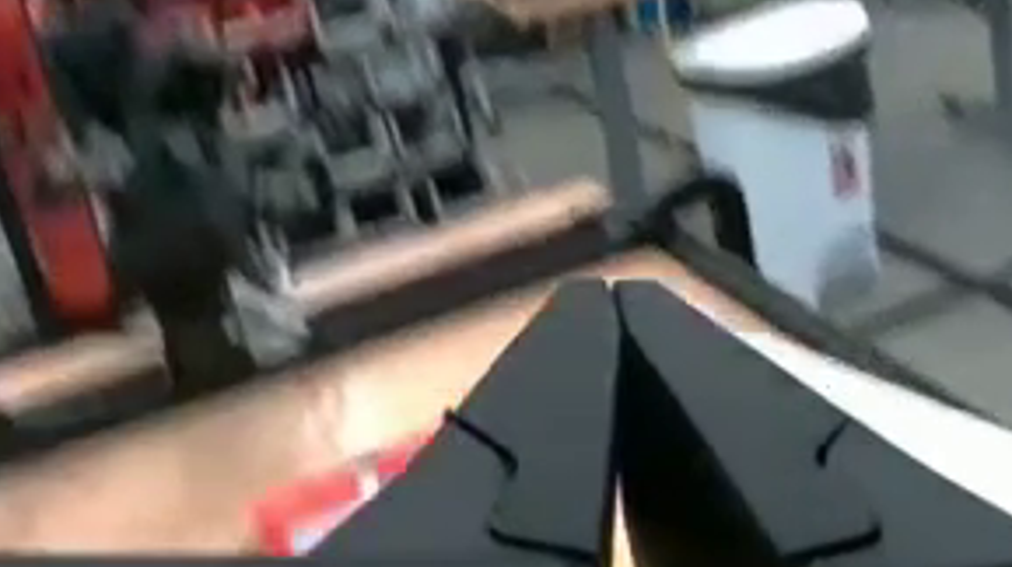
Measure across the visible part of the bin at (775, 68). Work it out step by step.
Actual size ≈ 70.5 cm
Edges: (760, 4), (847, 300)
Size in the image = √((847 − 760)² + (300 − 4)²) = 309 px
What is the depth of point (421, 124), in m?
2.548
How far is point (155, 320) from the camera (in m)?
0.840
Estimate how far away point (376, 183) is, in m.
2.550
